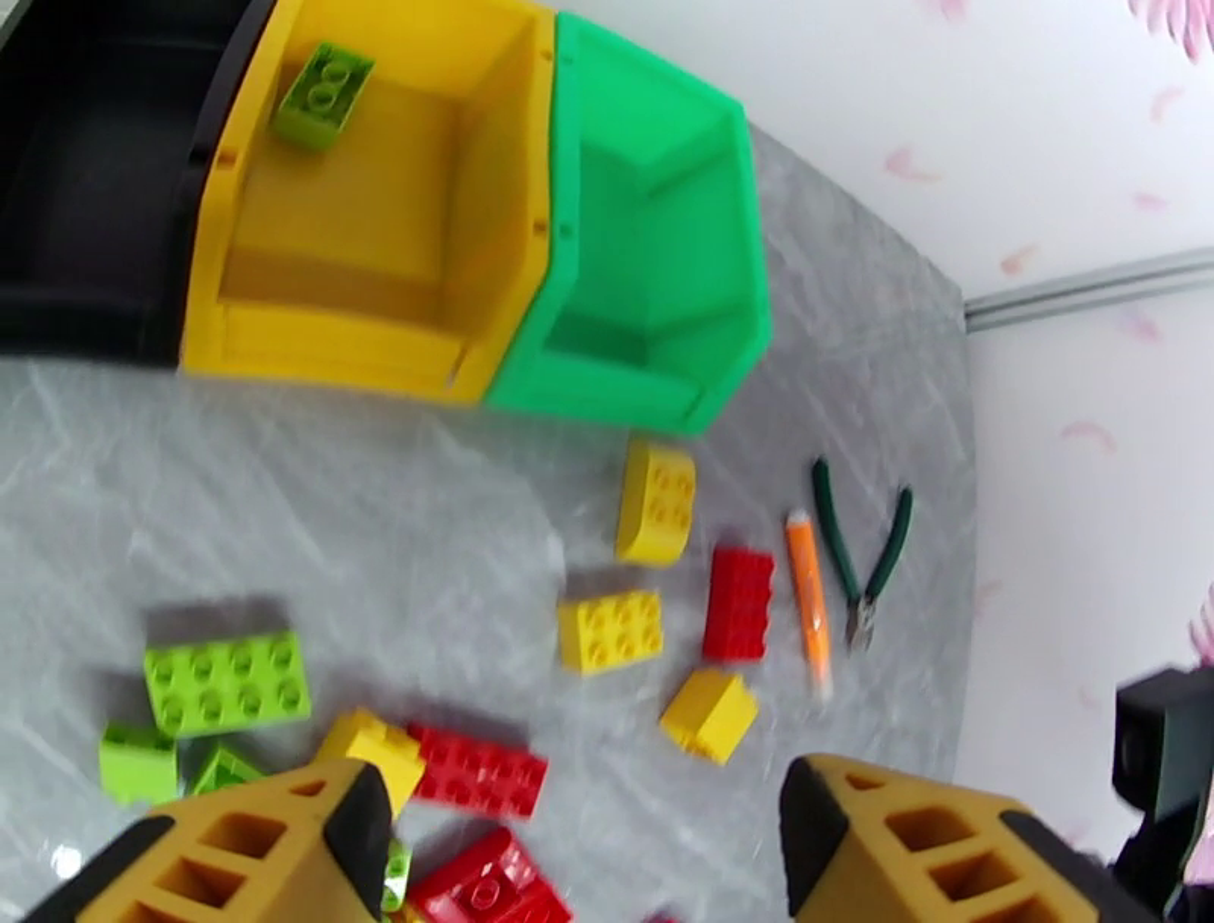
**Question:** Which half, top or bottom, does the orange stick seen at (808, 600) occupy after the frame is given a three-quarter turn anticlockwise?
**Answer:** bottom

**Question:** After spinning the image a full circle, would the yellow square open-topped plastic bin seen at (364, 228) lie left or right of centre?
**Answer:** left

